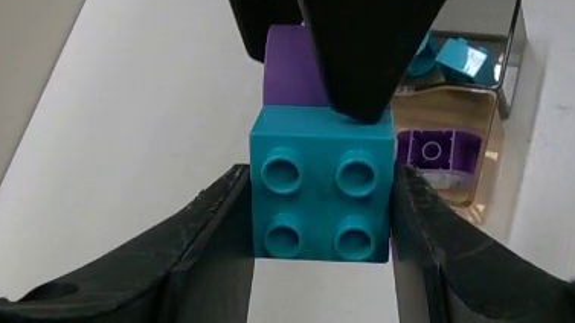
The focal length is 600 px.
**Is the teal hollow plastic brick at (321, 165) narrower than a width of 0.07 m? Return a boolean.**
True

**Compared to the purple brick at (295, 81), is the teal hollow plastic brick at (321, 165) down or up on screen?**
Down.

